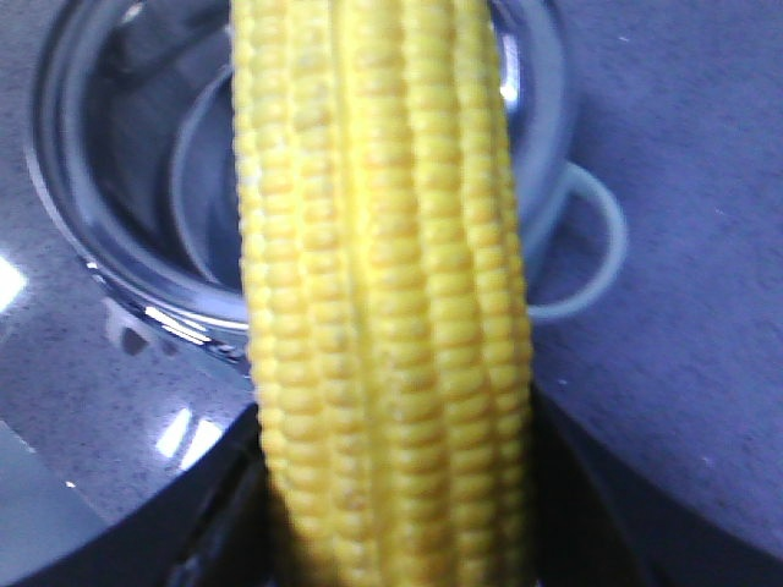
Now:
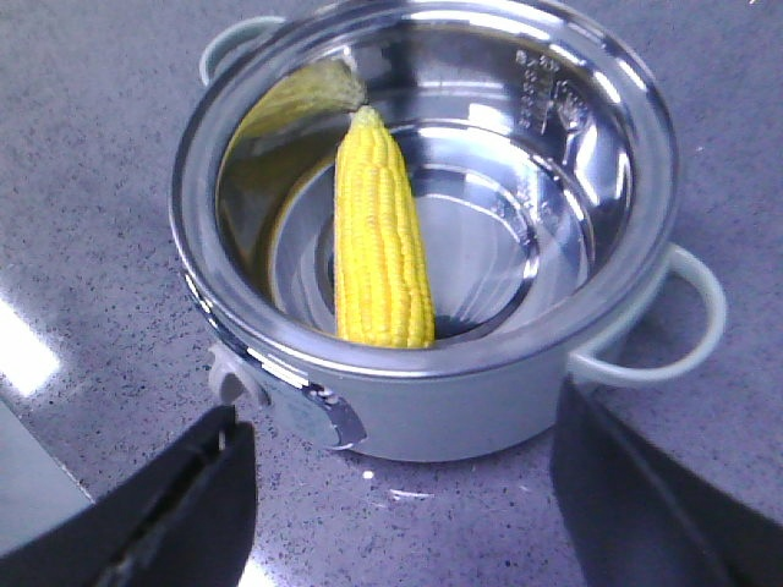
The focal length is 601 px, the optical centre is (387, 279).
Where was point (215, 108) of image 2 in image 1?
[81, 28]
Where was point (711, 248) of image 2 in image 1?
[639, 152]
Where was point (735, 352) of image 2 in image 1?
[657, 260]
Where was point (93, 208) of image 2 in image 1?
out of view
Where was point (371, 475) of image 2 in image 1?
hidden
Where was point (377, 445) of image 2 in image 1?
hidden
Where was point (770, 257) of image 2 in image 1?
[698, 158]
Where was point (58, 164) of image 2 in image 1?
out of view
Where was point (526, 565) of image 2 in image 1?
hidden
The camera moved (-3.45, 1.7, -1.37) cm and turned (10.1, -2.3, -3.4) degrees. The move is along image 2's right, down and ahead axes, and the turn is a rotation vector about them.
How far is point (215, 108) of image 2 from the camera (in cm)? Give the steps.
In image 1: (81, 28)
Lens distortion: small
Corrected for the turn = (81, 28) rotated by (-10.1, 2.3, 3.4) degrees = (138, 133)
Disparity in x = 138 - 215 = -77 px
Pixels from centre = 138 - 387 = -249 px
Depth = (focal length * move right - pixels from centre * move ahead) / disparity = (601 * (-3.45) - (-249) * (-1.37)) / (-77) = (-2073.45 - 341.13) / (-77) = -2414.58 / (-77) = 31.4 cm
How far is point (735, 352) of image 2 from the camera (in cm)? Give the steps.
In image 1: (657, 260)
Lens distortion: small
Corrected for the turn = (657, 260) rotated by (-10.1, 2.3, 3.4) degrees = (688, 385)
Disparity in x = 688 - 735 = -47 px
Pixels from centre = 688 - 387 = 301 px
Depth = (focal length * move right - pixels from centre * move ahead) / disparity = (601 * (-3.45) - 301 * (-1.37)) / (-47) = (-2073.45 - (-412.37)) / (-47) = -1661.08 / (-47) = 35.3 cm
